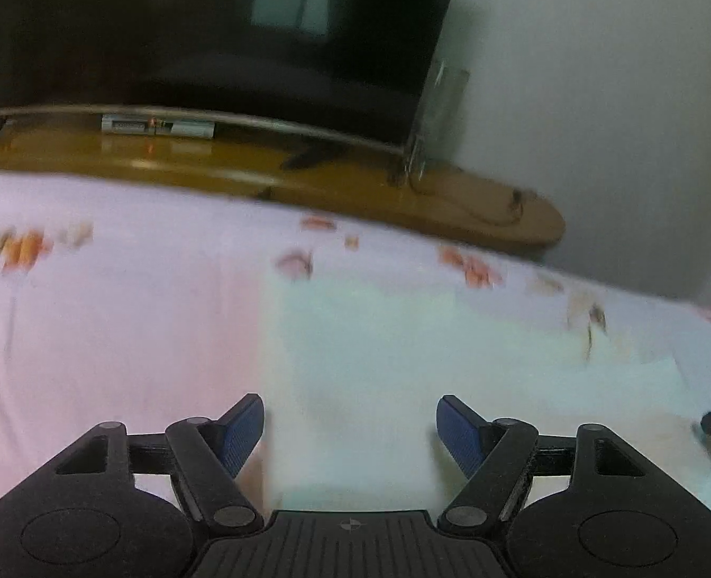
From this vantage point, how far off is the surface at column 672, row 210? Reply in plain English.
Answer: The surface at column 672, row 210 has a depth from the camera of 108.2 cm.
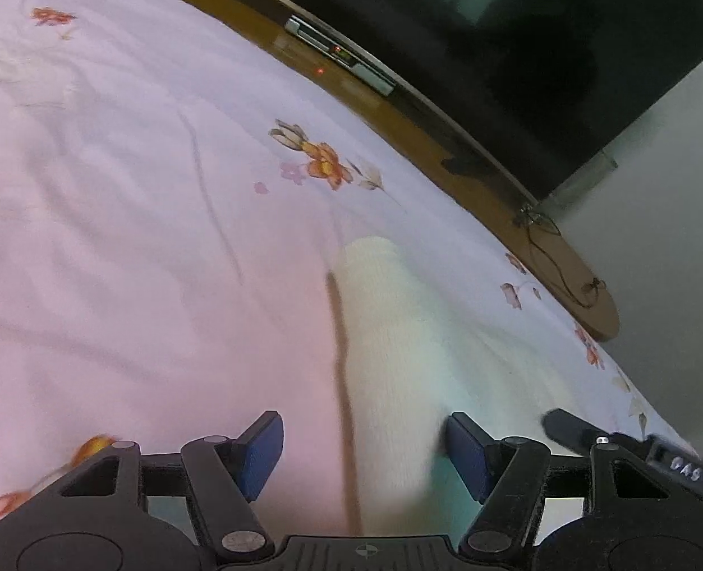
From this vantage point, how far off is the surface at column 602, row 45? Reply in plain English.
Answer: The surface at column 602, row 45 has a depth from the camera of 59.4 cm.
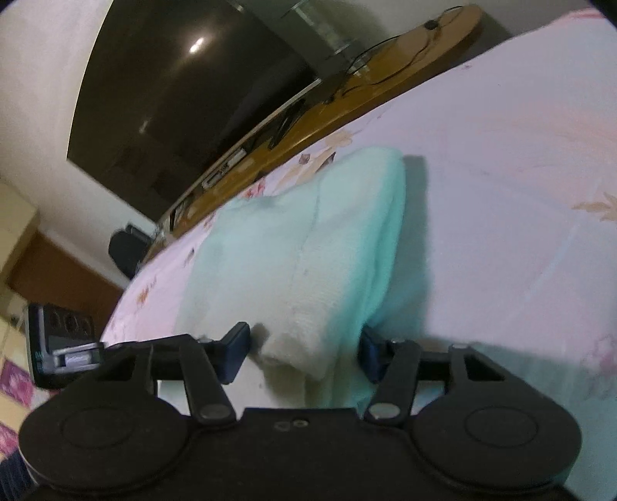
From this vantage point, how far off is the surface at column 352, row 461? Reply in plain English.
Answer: The surface at column 352, row 461 has a depth from the camera of 4.4 cm.
